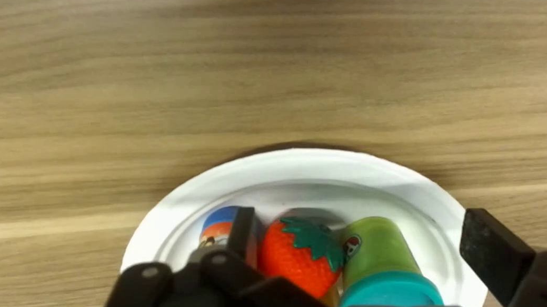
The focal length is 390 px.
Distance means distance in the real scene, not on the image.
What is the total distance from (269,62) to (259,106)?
0.022 meters

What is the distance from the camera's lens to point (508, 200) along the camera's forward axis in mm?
217

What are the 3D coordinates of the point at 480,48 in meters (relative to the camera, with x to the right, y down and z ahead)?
(0.096, -0.049, 0.177)

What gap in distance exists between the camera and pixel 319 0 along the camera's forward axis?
6.65 inches

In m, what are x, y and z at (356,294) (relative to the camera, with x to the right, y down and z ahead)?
(0.038, 0.066, 0.176)

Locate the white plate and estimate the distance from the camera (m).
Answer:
(296, 166), 0.192 m

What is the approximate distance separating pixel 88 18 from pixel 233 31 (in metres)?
0.063

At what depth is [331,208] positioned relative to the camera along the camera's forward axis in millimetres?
219

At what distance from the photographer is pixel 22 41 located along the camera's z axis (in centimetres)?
18.0

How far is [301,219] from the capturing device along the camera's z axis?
212 millimetres

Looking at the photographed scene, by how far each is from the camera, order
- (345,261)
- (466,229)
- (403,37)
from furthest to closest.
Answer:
(345,261) > (403,37) > (466,229)

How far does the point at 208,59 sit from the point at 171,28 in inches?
0.80

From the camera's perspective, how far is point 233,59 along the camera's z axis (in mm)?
182

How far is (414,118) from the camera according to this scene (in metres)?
0.194

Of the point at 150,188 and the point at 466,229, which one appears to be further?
the point at 150,188

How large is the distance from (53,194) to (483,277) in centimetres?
21.7

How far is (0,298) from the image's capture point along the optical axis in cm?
26.0

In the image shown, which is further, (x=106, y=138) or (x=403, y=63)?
(x=106, y=138)
